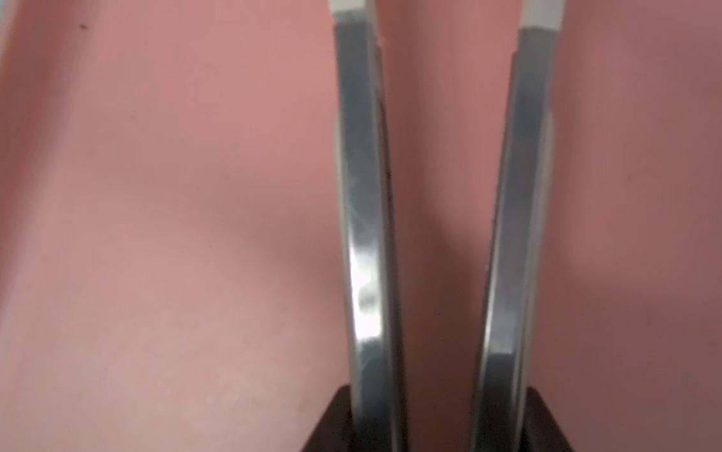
What is the depth value of the point at <275, 60> in meters? Just the number. 0.10
hey which is further back, the point at <628, 382> or the point at <104, 403> point at <104, 403>
Compute the depth of the point at <275, 72> in camera coordinates. [meters] Just the number. 0.10
How far away does the point at <88, 176> sit from the point where this was shot in meters? Just the number. 0.11
0.18 metres — is the point at <6, 256> closer than that to the camera? Yes.
Can you measure the point at <275, 60> to the point at <88, 176> in meters? Just the number. 0.05
Measure how far the point at <628, 382> and the point at <104, 403> are from each other. [meters] Just the number. 0.12
